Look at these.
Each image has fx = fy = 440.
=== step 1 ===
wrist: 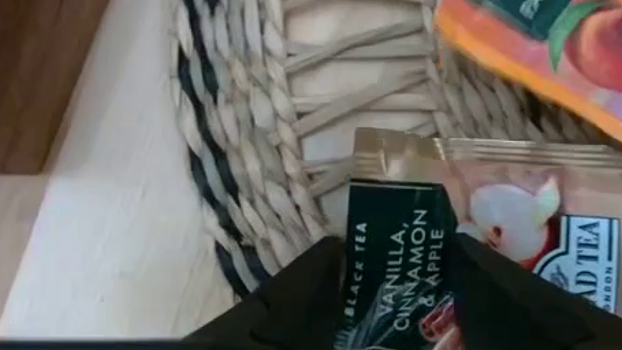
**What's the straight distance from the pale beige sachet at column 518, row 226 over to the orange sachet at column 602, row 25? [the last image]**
Around 45 millimeters, point to point.

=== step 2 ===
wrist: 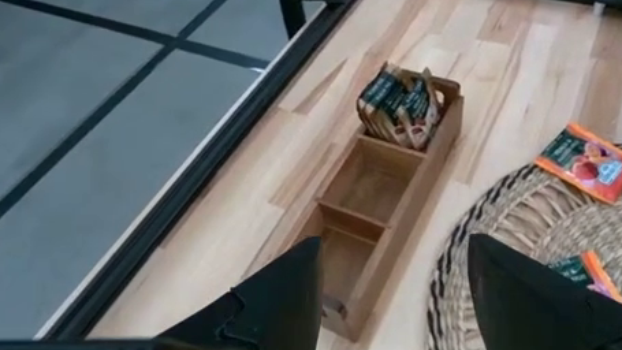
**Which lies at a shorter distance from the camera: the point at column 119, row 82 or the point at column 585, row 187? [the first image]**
It's the point at column 585, row 187.

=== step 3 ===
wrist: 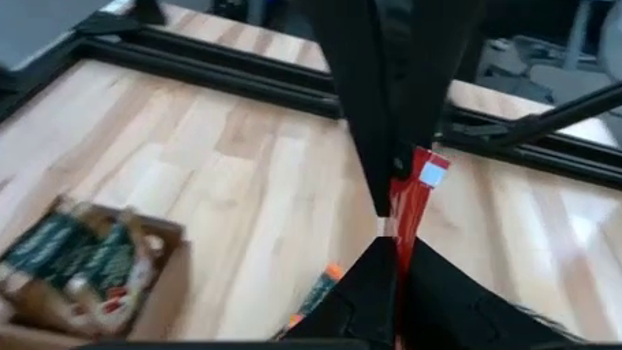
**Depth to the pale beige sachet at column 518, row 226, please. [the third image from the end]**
The camera is 87 millimeters from the pale beige sachet at column 518, row 226.

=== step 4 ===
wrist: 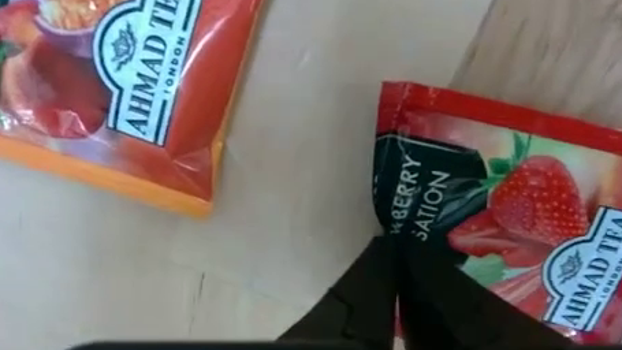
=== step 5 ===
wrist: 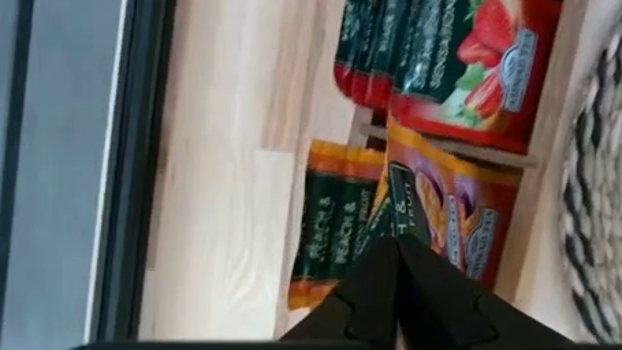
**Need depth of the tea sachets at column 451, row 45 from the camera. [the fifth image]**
Approximately 158 millimeters.

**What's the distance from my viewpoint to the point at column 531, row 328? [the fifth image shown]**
Approximately 59 millimeters.

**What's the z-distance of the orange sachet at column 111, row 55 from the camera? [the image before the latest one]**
The orange sachet at column 111, row 55 sits about 86 millimeters away.

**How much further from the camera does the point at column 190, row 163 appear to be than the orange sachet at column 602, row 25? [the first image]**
Estimated 21 millimeters.

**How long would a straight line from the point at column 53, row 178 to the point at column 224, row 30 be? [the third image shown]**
It comes to 348 millimeters.

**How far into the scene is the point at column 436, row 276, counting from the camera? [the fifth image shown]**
79 millimeters or so.

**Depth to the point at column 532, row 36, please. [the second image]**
512 millimeters or so.

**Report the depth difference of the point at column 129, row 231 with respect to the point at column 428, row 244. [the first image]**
Looks like 21 millimeters.

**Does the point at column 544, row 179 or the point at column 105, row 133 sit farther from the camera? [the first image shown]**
the point at column 105, row 133

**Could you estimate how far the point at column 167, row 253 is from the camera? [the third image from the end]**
Approximately 303 millimeters.

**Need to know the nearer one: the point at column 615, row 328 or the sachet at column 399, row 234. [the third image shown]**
The closer one is the sachet at column 399, row 234.

